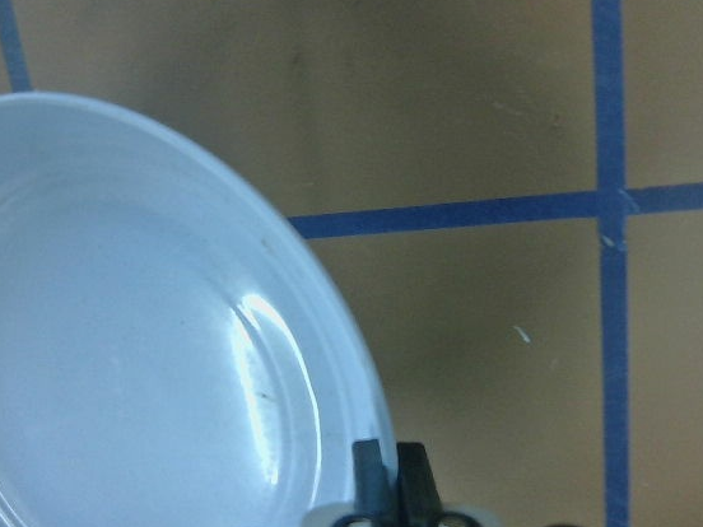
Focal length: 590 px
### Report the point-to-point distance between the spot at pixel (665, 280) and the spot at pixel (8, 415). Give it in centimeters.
24.8

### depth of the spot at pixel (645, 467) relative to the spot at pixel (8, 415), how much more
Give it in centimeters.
3.9

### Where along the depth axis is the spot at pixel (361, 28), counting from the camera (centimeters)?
22.6

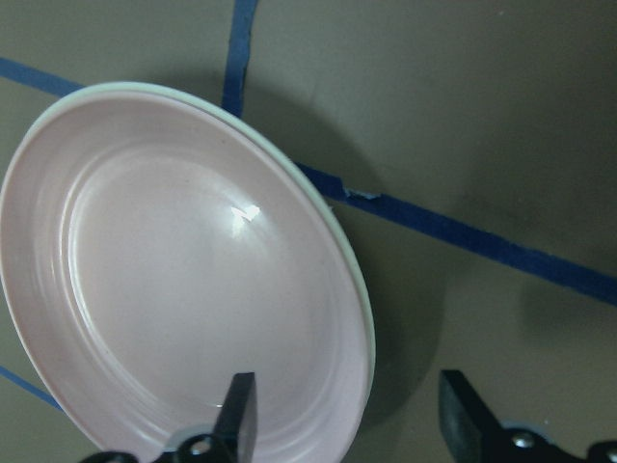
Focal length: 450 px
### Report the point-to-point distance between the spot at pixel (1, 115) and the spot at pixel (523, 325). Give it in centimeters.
28.3

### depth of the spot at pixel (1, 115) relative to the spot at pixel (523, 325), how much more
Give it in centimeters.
7.1

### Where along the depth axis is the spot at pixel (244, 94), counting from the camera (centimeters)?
18.4

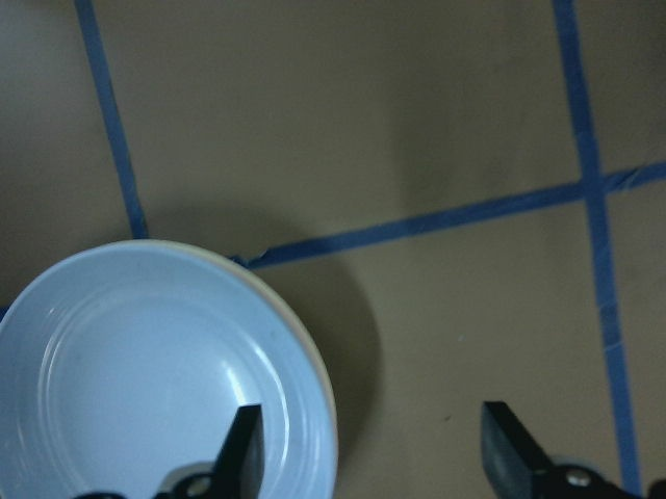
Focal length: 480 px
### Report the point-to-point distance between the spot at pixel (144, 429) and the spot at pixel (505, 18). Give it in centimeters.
31.3

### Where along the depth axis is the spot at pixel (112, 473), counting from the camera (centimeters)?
29.6

